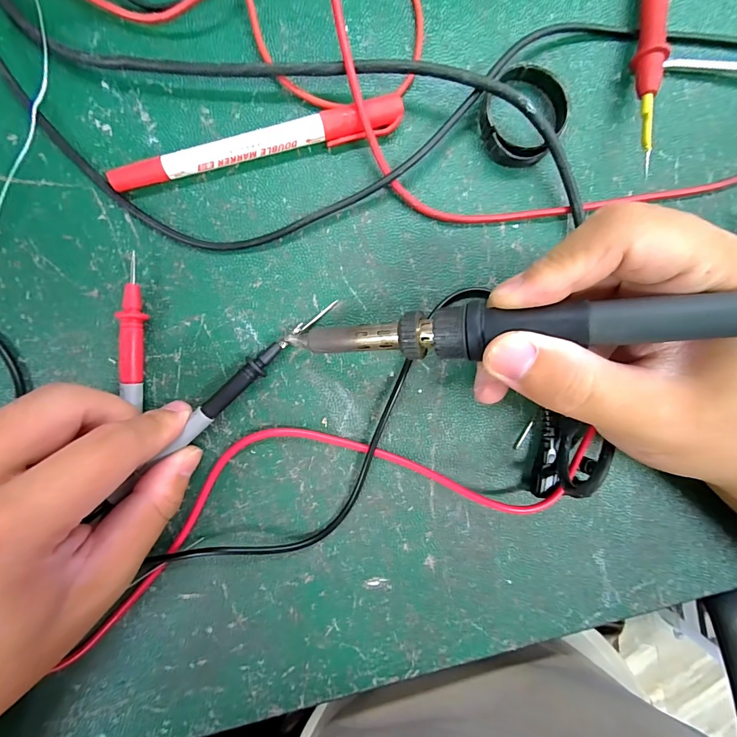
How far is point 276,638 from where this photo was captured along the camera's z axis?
0.190m

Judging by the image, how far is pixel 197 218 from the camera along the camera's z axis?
179 millimetres

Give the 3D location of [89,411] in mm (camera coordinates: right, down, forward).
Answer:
(-106, 17, 141)

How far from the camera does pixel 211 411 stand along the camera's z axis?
17.3 cm

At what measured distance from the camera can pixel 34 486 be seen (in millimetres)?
113

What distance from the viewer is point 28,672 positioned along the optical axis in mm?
123

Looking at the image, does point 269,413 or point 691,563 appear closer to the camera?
point 269,413

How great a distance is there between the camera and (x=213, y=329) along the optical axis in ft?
0.597

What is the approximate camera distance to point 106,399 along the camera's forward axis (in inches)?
5.86

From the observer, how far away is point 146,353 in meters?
0.179

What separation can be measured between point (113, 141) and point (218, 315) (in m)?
0.094

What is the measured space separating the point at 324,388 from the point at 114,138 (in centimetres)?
15.5

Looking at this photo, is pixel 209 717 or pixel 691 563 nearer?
pixel 209 717

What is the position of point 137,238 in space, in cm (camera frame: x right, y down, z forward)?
(-11.1, -6.2, 17.7)

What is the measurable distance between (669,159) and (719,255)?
128mm

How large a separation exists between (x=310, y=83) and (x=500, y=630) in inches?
11.72

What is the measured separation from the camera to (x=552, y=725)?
22.6 cm

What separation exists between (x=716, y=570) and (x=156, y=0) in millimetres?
414

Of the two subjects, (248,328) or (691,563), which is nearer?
(248,328)

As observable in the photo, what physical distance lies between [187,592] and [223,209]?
0.626 feet

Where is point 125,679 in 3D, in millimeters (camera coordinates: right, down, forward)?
(-122, 155, 185)
